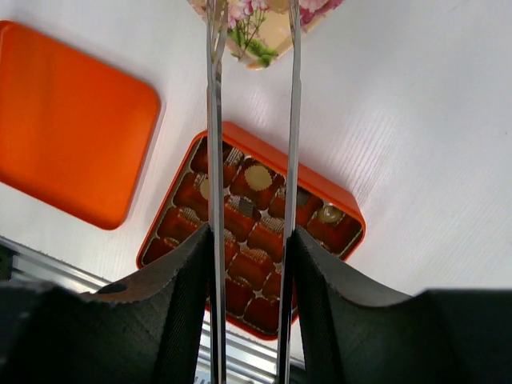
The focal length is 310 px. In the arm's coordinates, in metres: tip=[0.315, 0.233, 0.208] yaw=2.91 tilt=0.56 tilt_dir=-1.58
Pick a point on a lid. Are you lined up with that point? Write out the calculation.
Lid: at (78, 118)
Spot straight below the gripper: (275, 161)
Gap right in the picture: about -0.223 m
Gap up in the picture: about 0.030 m
Picture right, in the arm's axes = (cos(yaw), sin(yaw)) = (cos(2.91), sin(2.91)) = (-0.973, 0.230)
Picture up, in the arm's axes = (-sin(yaw), cos(yaw)) = (-0.230, -0.973)
Move = gap right * picture right + gap up * picture up = -0.223 * (-0.973, 0.230) + 0.030 * (-0.230, -0.973) = (0.210, -0.080) m
Target = tip + move = (0.315, 0.233) + (0.210, -0.080) = (0.525, 0.153) m
Distance to move = sqrt(0.210^2 + (-0.080)^2) = 0.225 m
Lined up (within 0.02 m)? 0.225 >= 0.02, so no
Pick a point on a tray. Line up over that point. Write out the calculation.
Tray: at (260, 306)
Spot straight below the gripper: (275, 161)
Gap right in the picture: about -0.013 m
Gap up in the picture: about -0.170 m
Picture right, in the arm's axes = (cos(yaw), sin(yaw)) = (cos(2.91), sin(2.91)) = (-0.973, 0.230)
Picture up, in the arm's axes = (-sin(yaw), cos(yaw)) = (-0.230, -0.973)
Move = gap right * picture right + gap up * picture up = -0.013 * (-0.973, 0.230) + (-0.170) * (-0.230, -0.973) = (0.052, 0.162) m
Target = tip + move = (0.315, 0.233) + (0.052, 0.162) = (0.367, 0.395) m
Distance to move = sqrt(0.052^2 + 0.162^2) = 0.170 m
Lined up before moving (within 0.02 m)? 0.170 >= 0.02, so no
